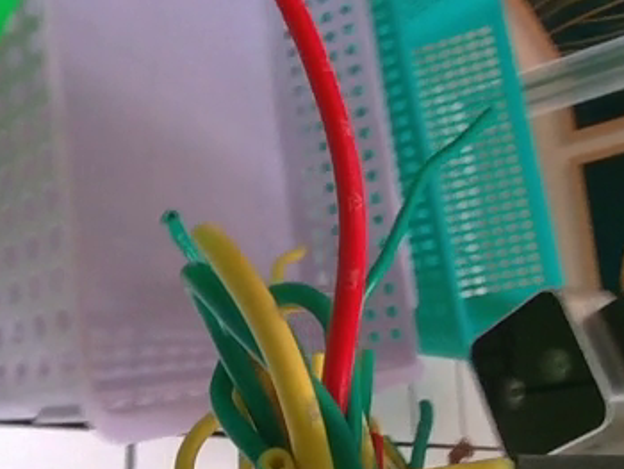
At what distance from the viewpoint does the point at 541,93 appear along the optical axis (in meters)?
0.850

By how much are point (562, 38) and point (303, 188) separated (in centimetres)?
45.9

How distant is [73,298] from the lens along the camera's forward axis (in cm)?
23.2

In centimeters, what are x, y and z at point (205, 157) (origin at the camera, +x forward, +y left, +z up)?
(43.0, 6.4, 4.6)

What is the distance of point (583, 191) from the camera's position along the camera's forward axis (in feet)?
2.658

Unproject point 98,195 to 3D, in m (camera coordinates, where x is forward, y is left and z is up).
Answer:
(0.355, 0.106, 0.019)

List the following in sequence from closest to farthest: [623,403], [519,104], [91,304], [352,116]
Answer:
[623,403]
[91,304]
[352,116]
[519,104]

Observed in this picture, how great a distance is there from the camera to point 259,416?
0.282ft

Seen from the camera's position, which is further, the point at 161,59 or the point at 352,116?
the point at 352,116

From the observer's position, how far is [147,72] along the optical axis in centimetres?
40.4

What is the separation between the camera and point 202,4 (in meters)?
0.460

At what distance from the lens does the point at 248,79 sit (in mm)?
486

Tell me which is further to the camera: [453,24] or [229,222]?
[453,24]

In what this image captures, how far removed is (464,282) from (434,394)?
12.3 centimetres

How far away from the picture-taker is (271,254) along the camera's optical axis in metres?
0.463

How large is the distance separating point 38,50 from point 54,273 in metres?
0.079

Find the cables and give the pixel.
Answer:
(300,427)

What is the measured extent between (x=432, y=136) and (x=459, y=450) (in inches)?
11.79
